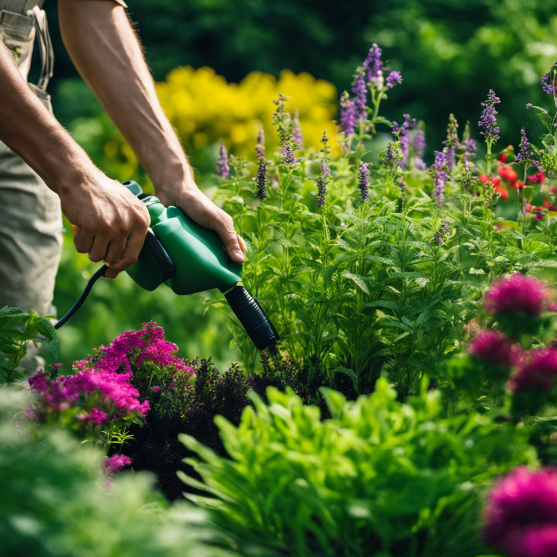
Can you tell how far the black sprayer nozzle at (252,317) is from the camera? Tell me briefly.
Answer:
123.2 centimeters or so.
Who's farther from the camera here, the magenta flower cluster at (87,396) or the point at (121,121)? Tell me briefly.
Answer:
The point at (121,121) is further.
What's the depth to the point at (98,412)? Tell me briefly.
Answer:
96.9 centimeters from the camera.
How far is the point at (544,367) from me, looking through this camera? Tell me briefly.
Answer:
I'd estimate 84.9 centimeters.
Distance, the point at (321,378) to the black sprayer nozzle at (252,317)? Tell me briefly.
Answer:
About 13.1 centimeters.
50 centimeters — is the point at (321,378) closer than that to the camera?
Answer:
nope
